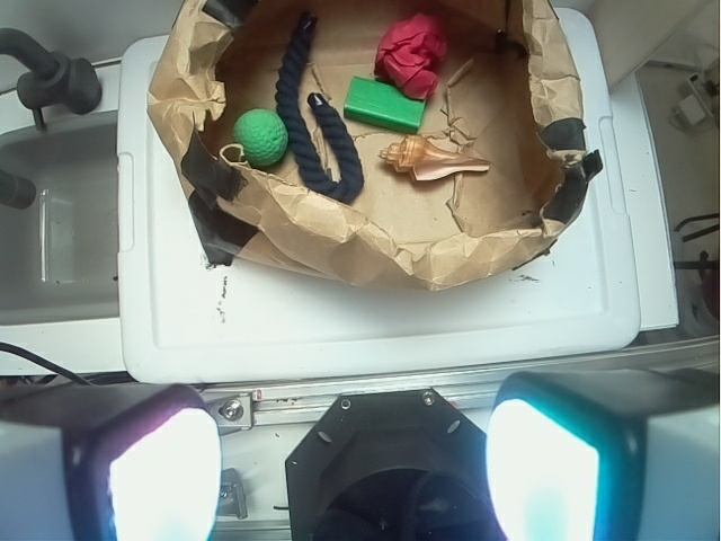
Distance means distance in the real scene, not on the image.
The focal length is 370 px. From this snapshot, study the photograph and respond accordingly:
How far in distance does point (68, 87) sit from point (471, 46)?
342 mm

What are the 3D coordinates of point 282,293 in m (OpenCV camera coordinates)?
(-0.047, 0.014, 0.288)

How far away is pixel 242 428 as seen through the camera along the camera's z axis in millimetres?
284

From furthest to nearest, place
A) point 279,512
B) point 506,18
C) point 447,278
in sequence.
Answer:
1. point 279,512
2. point 506,18
3. point 447,278

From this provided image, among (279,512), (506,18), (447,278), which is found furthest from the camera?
(279,512)

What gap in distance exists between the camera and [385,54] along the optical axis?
0.261 meters

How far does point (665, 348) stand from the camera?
0.914ft

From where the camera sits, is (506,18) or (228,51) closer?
(506,18)

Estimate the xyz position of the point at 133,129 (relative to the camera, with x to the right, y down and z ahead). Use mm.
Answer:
(-178, -125, 306)

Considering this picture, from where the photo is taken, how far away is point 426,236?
289mm

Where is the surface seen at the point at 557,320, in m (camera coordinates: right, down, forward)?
(0.165, 0.034, 0.279)

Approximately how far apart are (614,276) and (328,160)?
0.243 meters

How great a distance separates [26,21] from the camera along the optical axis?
0.899 ft

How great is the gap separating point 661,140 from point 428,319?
250 millimetres

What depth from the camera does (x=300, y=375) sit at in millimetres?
282

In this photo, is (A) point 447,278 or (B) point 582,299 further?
(B) point 582,299

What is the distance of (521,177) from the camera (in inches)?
11.23

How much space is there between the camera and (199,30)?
202mm

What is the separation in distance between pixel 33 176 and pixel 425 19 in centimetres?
36.0

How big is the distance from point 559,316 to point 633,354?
0.071 meters

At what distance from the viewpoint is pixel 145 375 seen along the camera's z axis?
0.938 feet

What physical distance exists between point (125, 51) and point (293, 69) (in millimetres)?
174

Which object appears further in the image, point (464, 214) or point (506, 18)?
point (464, 214)
